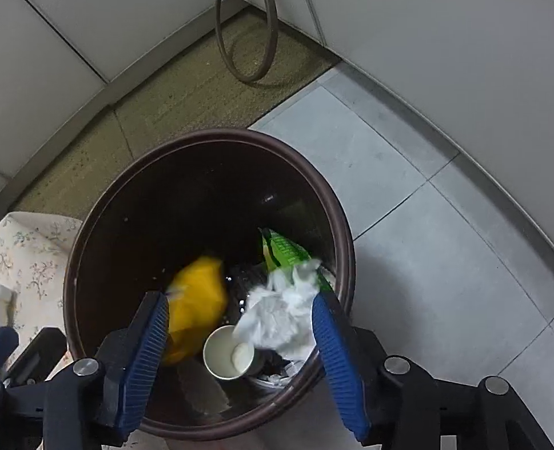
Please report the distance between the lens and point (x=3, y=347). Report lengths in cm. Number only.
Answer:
17.8
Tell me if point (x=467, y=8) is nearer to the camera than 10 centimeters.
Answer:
no
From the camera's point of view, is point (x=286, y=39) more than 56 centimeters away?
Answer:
yes
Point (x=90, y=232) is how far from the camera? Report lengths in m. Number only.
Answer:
0.311
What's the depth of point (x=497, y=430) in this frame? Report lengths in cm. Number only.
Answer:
5.7
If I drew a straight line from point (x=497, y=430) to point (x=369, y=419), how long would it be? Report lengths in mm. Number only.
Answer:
31
